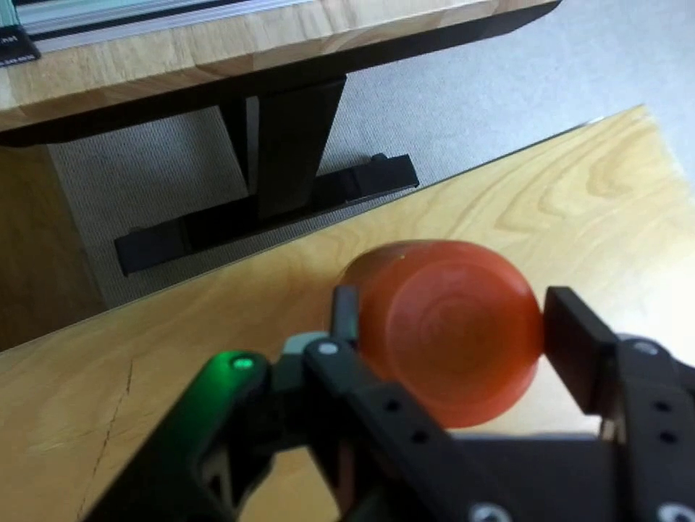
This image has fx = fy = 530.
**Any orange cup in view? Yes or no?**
yes

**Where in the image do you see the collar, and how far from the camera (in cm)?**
collar not visible

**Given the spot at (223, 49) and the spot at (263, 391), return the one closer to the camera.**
spot at (263, 391)

